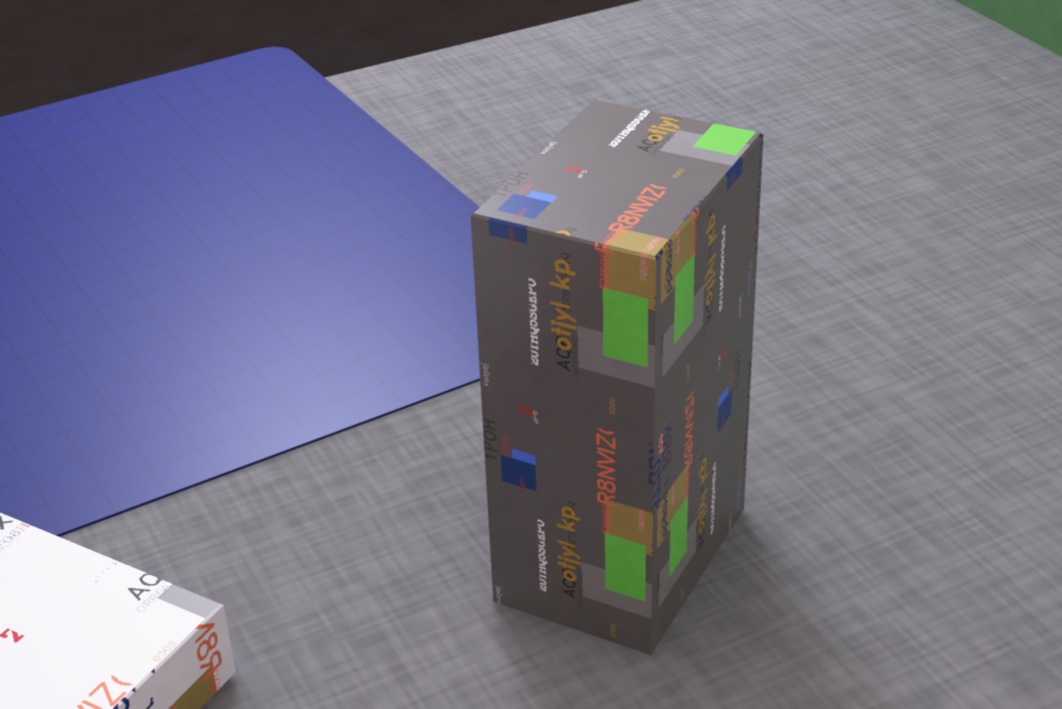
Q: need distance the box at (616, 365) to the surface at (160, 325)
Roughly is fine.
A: 31 cm
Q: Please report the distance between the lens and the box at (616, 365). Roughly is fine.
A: 53 cm
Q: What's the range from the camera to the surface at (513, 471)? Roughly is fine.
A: 57 cm
